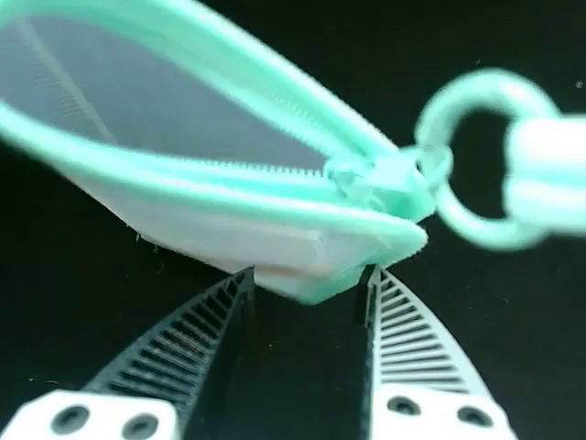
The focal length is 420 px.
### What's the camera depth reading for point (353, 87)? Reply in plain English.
About 0.326 m from the camera.

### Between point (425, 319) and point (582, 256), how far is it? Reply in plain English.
0.340 m or so.

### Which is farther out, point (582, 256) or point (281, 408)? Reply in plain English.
Point (582, 256).

